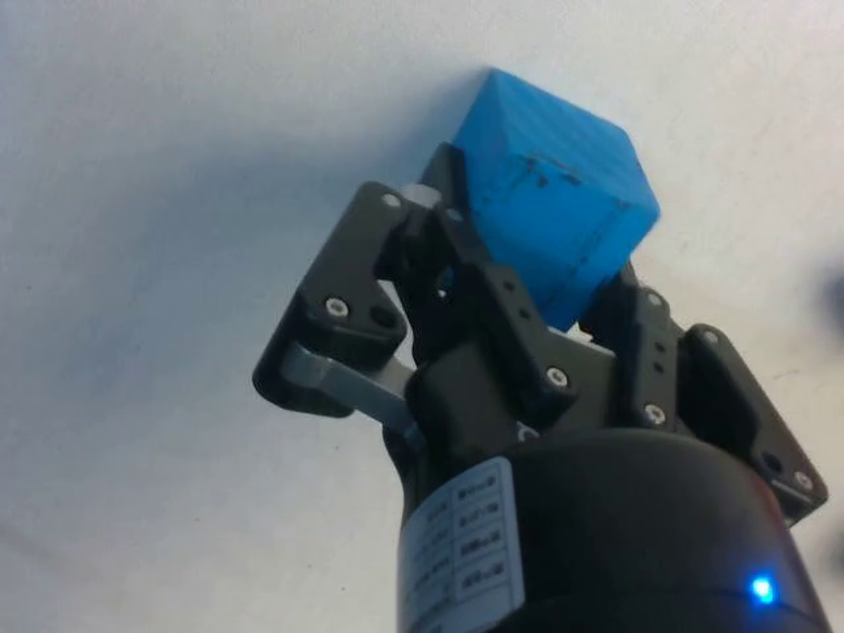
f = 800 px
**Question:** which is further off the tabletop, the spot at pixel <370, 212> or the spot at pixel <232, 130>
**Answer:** The spot at pixel <370, 212>.

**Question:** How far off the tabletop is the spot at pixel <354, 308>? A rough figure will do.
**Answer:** Around 12 centimeters.

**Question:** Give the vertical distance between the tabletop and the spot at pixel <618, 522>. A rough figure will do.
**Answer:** Around 17 centimeters.

